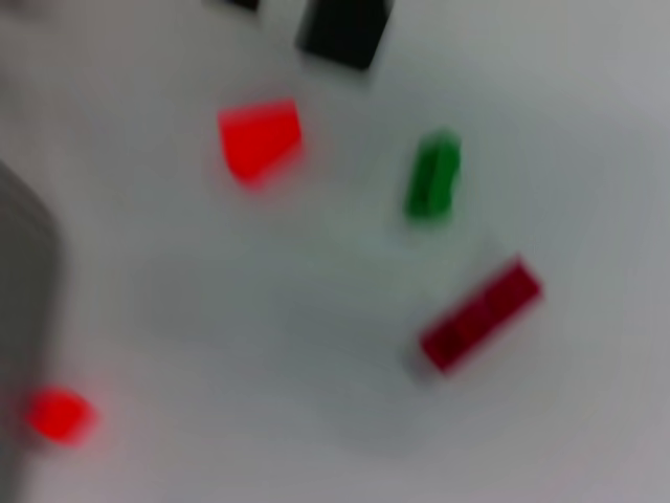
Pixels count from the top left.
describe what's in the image A blurry view of a pale surface with two bright red pieces, a dark red bar, a small green piece, black objects at the top edge and a grey shape on the left.
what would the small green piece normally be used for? It looks like a small toy block, which would normally be used for building or sorting.
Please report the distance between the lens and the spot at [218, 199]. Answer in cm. Around 25.6 centimeters.
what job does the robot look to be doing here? Probably picking or sorting small coloured pieces
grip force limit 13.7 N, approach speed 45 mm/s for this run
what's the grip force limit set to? 13.7 N
